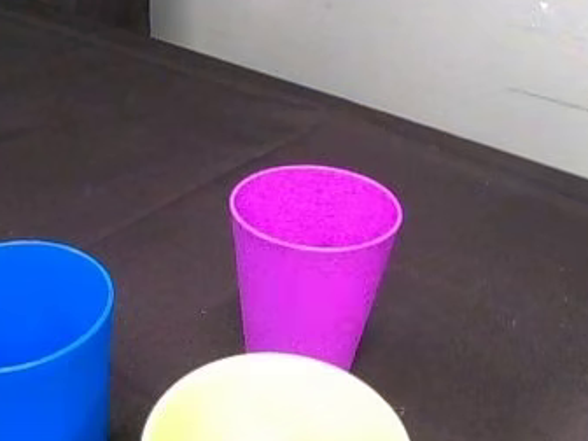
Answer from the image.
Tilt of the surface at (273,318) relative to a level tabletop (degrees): 83
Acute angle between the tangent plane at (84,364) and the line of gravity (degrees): 8
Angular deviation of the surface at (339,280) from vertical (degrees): 7
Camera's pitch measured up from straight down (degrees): 59
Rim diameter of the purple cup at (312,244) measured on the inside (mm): 63
